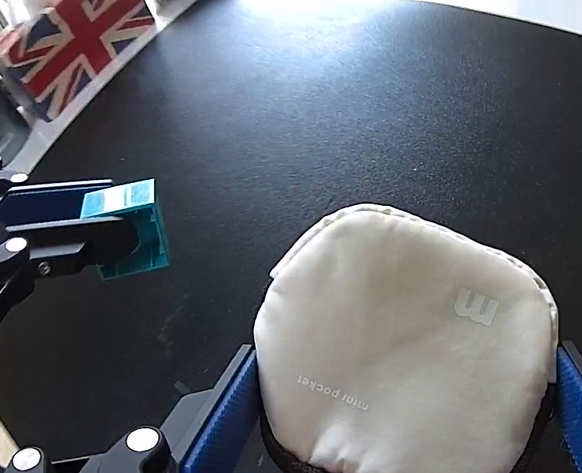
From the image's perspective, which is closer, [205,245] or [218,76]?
[205,245]

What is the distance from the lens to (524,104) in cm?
23.9

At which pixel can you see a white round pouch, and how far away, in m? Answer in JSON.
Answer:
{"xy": [404, 369], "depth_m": 0.102}

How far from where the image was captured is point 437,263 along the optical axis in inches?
4.31

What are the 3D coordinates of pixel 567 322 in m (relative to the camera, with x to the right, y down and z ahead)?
(0.121, 0.039, 0.166)

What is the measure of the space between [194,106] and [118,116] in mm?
82

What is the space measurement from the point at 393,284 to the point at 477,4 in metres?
0.311

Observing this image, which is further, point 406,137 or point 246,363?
point 406,137

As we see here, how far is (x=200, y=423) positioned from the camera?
85 mm

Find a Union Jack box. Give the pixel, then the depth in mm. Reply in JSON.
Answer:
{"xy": [77, 42], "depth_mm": 384}

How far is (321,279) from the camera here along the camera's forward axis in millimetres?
118

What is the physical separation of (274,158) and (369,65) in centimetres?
10.1

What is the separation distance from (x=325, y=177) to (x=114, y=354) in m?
0.157

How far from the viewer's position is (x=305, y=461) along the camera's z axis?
102 mm

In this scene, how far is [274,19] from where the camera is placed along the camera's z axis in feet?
1.218

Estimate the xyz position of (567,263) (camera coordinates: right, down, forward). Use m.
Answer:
(0.130, 0.013, 0.180)

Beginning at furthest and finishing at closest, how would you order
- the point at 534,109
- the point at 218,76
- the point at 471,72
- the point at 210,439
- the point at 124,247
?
the point at 218,76 → the point at 471,72 → the point at 534,109 → the point at 124,247 → the point at 210,439

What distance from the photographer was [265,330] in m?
0.117

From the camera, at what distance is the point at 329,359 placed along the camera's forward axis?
10.9cm
